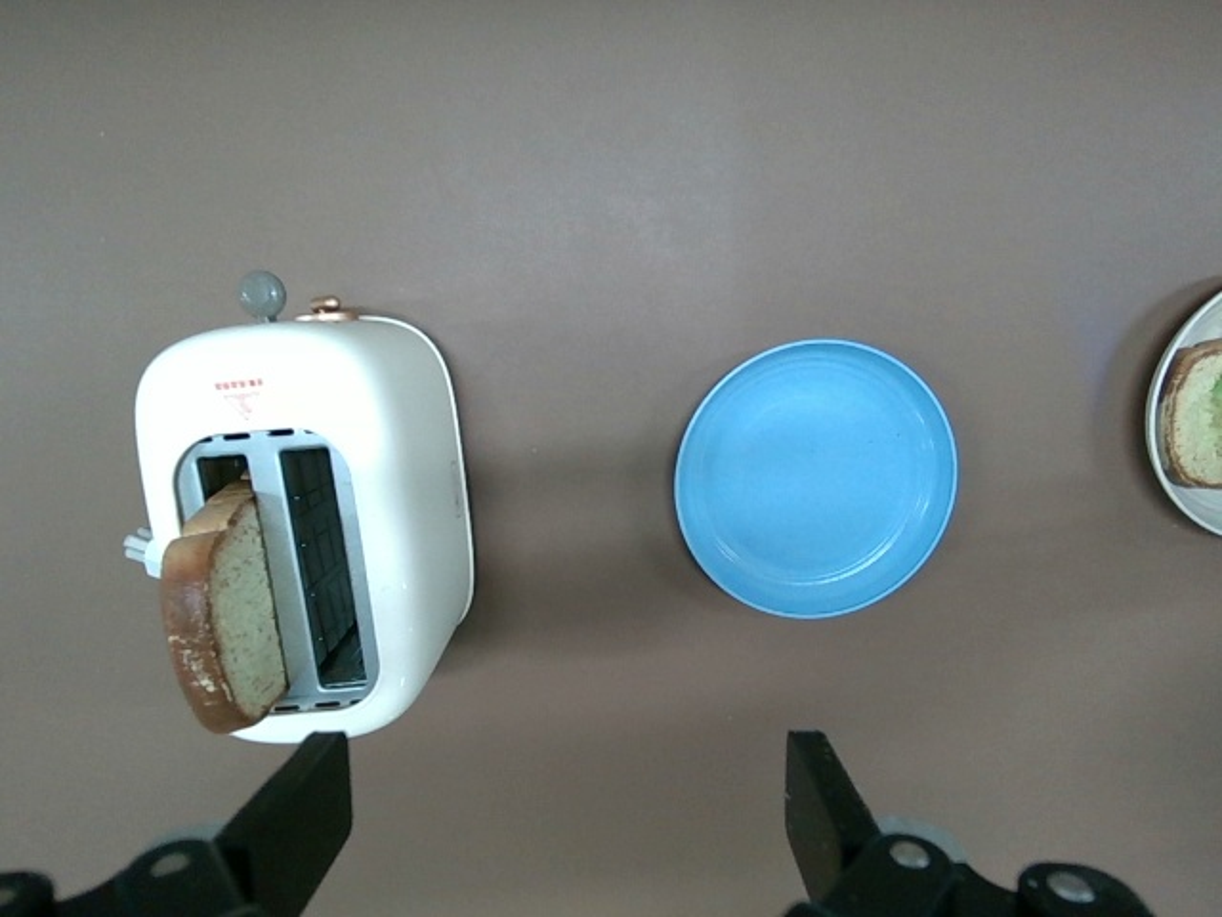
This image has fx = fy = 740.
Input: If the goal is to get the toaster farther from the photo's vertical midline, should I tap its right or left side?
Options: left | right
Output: right
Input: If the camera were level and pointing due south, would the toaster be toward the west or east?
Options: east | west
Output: east
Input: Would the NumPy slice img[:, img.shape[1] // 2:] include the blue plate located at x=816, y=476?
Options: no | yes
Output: yes
